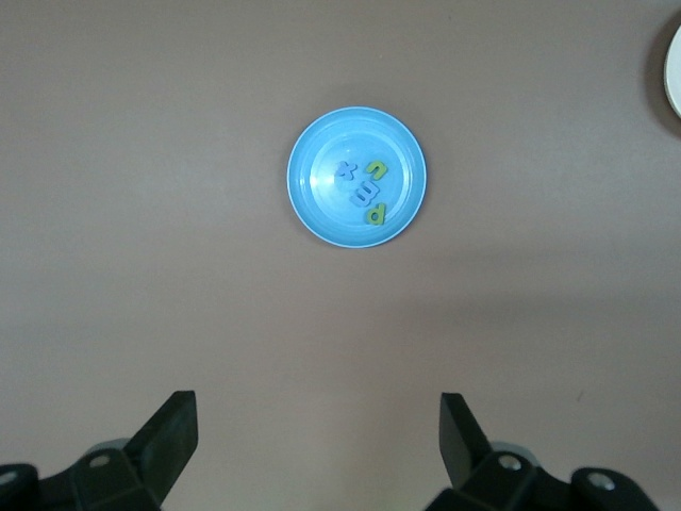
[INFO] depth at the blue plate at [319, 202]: 61.4 centimeters
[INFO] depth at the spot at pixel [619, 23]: 57.6 centimeters
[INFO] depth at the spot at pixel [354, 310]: 64.0 centimeters
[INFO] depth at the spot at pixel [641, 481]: 65.8 centimeters
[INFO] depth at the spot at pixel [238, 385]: 66.2 centimeters
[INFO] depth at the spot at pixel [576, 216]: 61.0 centimeters
